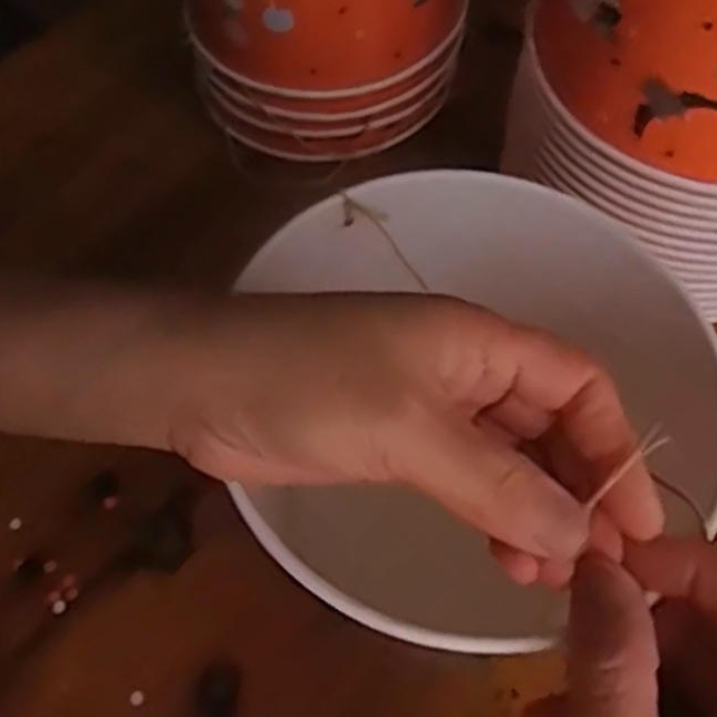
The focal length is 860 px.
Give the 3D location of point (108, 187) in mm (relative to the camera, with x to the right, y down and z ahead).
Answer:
(-150, -102, 496)

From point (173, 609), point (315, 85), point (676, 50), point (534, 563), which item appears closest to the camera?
point (534, 563)

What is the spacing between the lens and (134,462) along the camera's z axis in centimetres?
41.8

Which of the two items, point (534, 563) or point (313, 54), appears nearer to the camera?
point (534, 563)

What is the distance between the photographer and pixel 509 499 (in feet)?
0.795

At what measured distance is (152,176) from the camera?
1.636 ft

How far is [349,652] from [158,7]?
1.289ft

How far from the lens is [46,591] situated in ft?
1.294

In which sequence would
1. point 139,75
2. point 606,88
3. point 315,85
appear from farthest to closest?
point 139,75 > point 315,85 > point 606,88

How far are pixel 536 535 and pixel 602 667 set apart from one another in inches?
1.28

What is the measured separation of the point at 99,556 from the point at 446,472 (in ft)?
0.729

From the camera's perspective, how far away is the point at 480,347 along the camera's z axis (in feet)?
0.806

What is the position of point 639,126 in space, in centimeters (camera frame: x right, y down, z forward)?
(11.5, -9.6, 35.2)

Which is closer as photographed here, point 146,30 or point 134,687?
point 134,687

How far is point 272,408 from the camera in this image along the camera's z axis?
0.232m

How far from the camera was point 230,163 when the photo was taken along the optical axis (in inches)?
19.34

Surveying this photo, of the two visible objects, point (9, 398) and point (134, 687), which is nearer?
point (9, 398)

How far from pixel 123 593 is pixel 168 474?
53 mm

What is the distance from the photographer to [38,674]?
38.0cm

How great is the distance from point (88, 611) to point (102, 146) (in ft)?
0.885

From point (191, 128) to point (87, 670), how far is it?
29.3cm

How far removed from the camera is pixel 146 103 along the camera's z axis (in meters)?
0.519

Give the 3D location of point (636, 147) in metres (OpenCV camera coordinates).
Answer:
(0.115, -0.090, 0.361)
